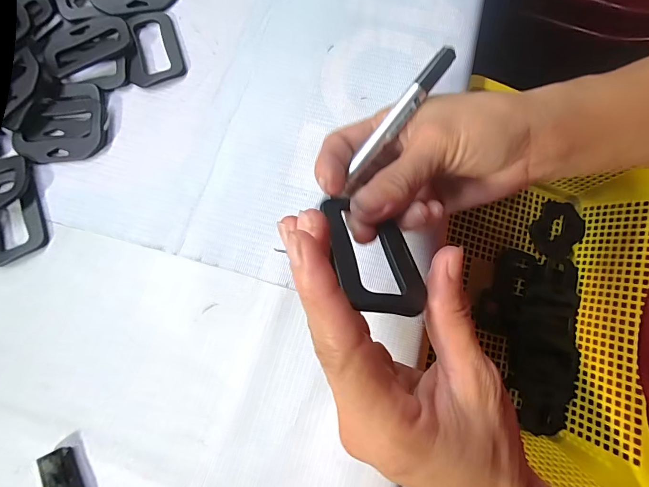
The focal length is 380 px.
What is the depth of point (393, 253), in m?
0.16
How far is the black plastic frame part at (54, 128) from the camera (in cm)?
26.3
